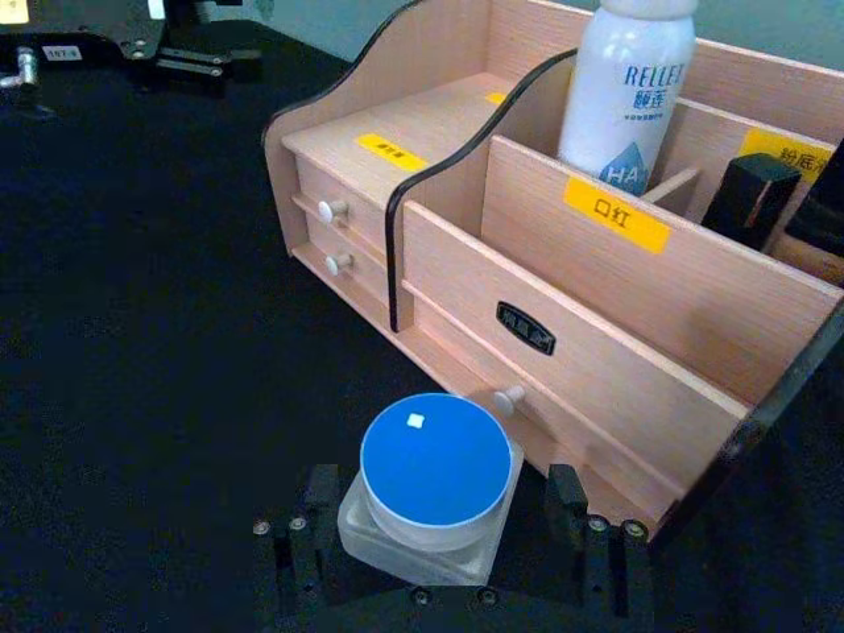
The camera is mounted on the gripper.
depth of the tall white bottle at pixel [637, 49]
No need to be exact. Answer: 0.19 meters
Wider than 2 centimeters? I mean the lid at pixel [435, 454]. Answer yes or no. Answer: yes
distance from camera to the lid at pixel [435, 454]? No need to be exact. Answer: 0.18 meters
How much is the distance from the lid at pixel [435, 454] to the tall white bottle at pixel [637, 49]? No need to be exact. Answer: 0.17 meters
